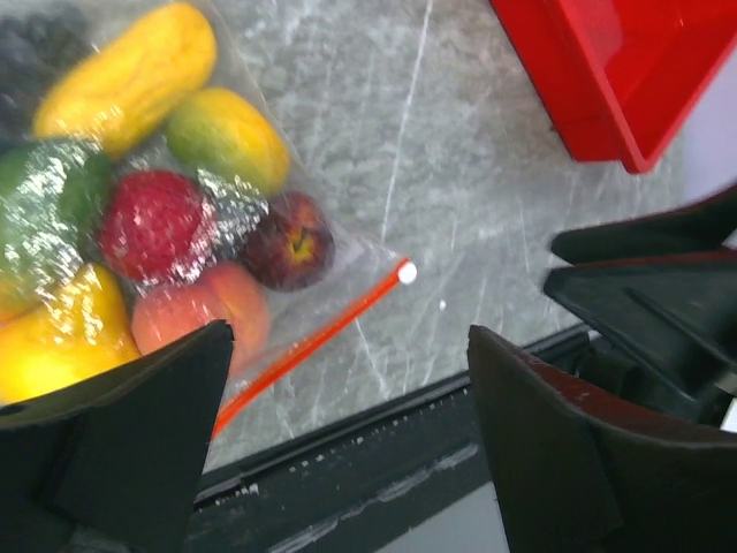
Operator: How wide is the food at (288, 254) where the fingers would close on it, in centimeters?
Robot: It measures about 5.5cm.
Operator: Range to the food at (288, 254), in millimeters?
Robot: That's 274mm.
